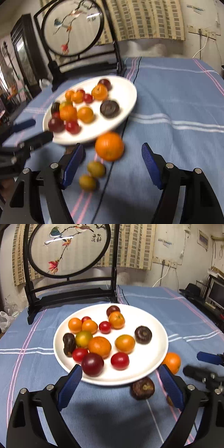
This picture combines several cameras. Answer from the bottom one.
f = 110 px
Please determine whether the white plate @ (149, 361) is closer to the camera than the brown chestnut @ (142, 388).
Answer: no
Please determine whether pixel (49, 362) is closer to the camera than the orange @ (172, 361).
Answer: no
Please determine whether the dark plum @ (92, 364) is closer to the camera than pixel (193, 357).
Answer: yes
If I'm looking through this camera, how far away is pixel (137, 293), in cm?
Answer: about 50.0 cm
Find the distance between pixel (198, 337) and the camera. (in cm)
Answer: about 26.3 cm
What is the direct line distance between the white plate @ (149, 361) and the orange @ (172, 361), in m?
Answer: about 0.044 m
